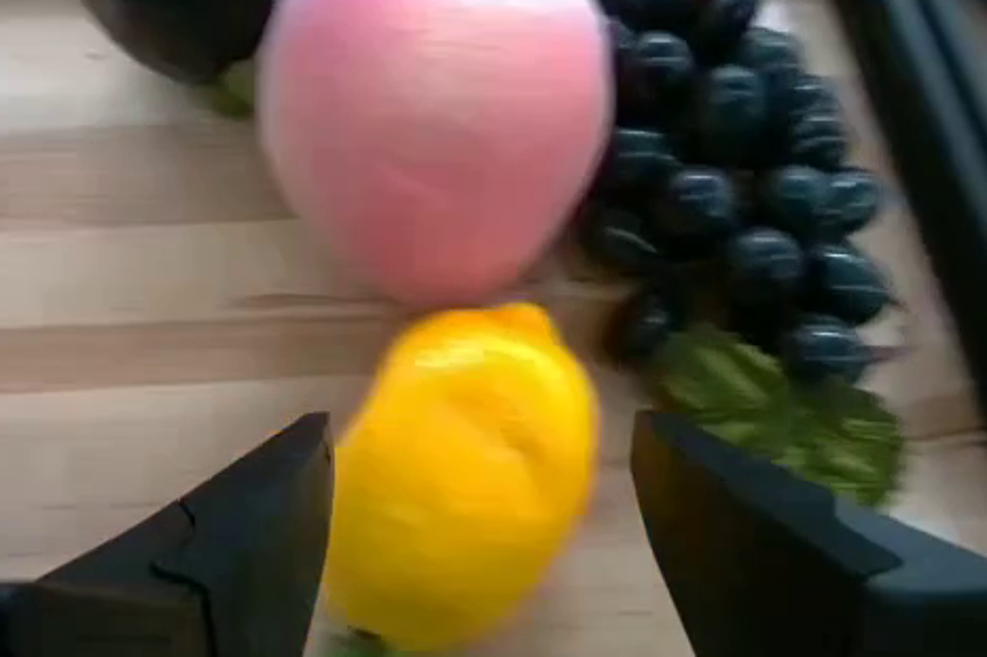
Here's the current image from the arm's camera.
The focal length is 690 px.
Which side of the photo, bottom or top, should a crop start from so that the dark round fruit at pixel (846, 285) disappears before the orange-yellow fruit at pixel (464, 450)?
top
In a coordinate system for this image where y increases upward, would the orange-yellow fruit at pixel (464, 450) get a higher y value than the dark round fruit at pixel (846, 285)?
no
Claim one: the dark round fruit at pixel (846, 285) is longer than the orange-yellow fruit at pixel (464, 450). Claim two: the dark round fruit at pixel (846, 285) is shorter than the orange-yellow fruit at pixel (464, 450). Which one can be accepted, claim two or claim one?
claim two
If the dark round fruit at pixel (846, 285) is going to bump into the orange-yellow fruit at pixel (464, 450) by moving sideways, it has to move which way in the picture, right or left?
left
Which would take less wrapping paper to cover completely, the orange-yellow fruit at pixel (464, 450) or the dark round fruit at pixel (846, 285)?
the dark round fruit
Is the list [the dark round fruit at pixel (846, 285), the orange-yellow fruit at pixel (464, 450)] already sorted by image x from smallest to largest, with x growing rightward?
no
